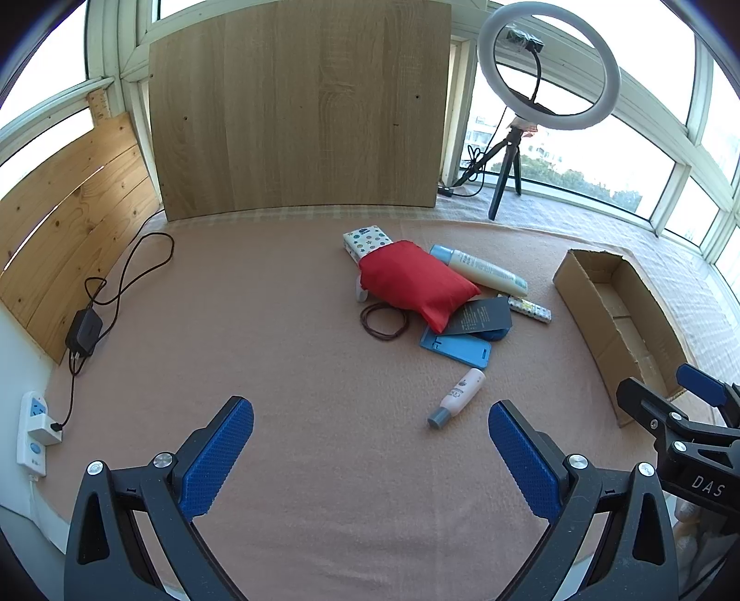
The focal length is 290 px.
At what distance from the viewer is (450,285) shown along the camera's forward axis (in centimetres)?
30.6

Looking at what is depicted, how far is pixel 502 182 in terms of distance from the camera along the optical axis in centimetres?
46.2

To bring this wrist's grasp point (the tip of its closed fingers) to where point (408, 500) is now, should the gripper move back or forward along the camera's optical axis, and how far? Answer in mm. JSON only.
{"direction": "forward", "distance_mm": 72}

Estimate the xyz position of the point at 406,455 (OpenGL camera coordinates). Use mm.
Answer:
(31, -125, -230)

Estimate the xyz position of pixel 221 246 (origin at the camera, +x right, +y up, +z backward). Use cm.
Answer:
(-24.4, 11.1, -41.0)

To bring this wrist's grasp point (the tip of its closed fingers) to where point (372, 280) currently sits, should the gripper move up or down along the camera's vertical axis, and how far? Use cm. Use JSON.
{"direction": "up", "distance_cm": 7.2}

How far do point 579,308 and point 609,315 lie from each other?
0.200 feet

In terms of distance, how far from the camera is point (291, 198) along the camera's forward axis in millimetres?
475

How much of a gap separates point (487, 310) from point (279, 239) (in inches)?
12.58

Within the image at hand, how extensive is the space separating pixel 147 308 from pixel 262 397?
0.246 m

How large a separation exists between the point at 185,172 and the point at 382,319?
470mm

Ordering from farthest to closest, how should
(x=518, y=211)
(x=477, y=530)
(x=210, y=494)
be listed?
(x=518, y=211), (x=477, y=530), (x=210, y=494)

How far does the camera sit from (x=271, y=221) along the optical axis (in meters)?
0.455

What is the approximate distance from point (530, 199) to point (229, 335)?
697 millimetres

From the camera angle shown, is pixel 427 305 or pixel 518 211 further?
pixel 518 211

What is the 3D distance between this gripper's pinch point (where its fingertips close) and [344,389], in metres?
0.148

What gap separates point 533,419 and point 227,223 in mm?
554

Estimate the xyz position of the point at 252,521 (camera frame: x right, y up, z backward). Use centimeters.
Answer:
(-10.2, -17.7, -18.0)

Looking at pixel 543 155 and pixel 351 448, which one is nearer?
pixel 351 448

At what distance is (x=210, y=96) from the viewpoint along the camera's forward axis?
32.6 centimetres

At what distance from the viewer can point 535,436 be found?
2.97 inches

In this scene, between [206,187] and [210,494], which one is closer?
[210,494]

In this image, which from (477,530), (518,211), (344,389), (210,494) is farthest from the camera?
(518,211)

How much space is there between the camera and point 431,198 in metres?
0.488

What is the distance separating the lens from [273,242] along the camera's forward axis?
0.417 metres

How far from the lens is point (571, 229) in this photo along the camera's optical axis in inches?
20.28

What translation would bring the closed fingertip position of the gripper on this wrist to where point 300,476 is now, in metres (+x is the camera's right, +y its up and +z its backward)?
(-0.061, -0.106, -0.082)
